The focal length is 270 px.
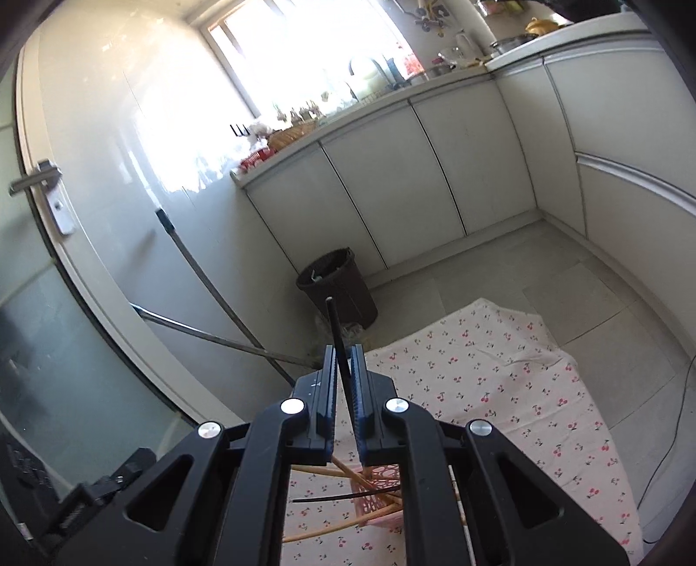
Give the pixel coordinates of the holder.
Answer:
(367, 511)

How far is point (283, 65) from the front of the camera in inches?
49.95

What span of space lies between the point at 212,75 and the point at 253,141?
0.586m

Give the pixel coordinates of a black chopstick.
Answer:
[336, 330]

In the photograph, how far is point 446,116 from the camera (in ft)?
2.800

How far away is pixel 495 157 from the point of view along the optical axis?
910mm

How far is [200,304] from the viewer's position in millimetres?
681

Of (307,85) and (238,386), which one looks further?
(307,85)

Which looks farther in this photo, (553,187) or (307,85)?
(307,85)

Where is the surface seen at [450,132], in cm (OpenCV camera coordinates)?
(43.0, -62.7, 88.8)

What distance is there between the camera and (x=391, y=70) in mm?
1103

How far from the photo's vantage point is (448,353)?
18.19 inches

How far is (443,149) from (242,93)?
141.8 centimetres

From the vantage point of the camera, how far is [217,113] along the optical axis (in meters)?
1.081

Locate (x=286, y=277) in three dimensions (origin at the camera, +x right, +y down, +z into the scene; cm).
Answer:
(-25.6, -4.6, 119.0)

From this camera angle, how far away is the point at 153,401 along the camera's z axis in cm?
36.7

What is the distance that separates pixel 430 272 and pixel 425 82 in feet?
2.779

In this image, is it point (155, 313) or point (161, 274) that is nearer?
point (155, 313)

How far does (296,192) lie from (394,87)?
0.791 m
